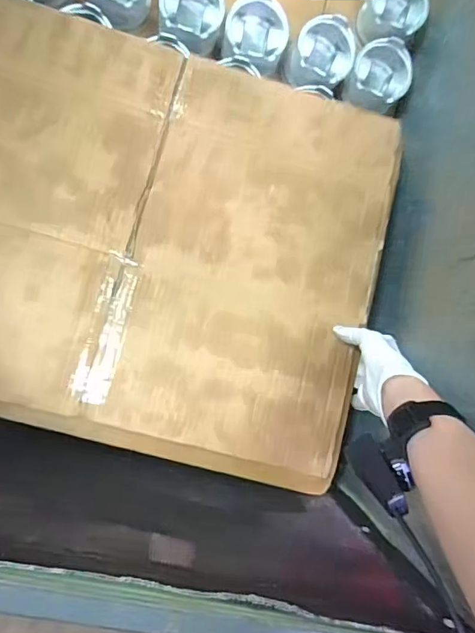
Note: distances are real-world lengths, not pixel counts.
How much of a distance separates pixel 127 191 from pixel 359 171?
0.31 m

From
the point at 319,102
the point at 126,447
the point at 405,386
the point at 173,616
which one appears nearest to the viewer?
the point at 173,616

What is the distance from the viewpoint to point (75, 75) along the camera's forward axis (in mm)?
590

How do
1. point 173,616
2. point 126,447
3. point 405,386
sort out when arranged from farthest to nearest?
point 126,447
point 405,386
point 173,616

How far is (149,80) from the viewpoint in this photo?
60.6 centimetres

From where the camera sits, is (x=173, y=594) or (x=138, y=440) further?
(x=138, y=440)

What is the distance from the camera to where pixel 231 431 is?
560 millimetres

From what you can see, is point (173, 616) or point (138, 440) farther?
point (138, 440)

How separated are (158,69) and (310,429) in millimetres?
502

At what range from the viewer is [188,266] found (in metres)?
0.59

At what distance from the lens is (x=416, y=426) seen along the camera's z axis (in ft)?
1.30

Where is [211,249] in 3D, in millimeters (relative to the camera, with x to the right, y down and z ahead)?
(-34, -86, 595)

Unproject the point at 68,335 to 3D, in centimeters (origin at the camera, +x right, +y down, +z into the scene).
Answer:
(-20.1, 2.2, 55.3)

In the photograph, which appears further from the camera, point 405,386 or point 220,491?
point 220,491

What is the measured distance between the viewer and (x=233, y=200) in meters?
0.61

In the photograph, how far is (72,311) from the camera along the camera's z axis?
1.824 feet

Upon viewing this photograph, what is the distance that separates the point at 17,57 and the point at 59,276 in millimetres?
281

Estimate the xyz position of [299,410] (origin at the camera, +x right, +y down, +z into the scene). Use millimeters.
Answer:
(76, 115, 576)

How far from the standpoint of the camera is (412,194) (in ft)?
2.25

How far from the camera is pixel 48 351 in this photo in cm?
54.7

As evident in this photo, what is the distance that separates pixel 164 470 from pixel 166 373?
0.11 meters

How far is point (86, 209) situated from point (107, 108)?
13.4 cm

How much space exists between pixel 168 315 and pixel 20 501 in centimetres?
25.2
